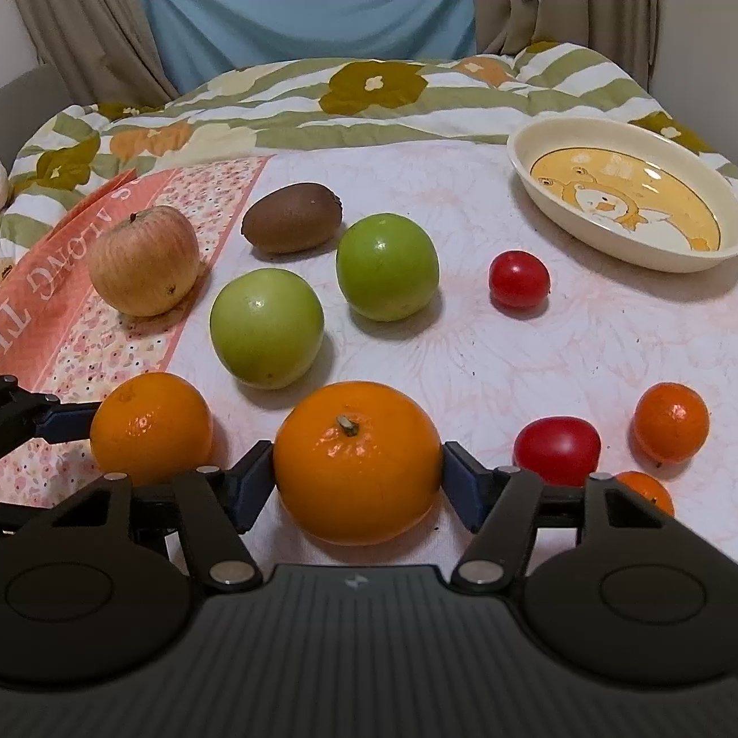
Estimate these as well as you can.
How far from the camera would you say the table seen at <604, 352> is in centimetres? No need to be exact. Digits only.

19

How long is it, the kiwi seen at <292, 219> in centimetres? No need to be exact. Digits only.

7

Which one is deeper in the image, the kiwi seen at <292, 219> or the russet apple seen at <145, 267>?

kiwi

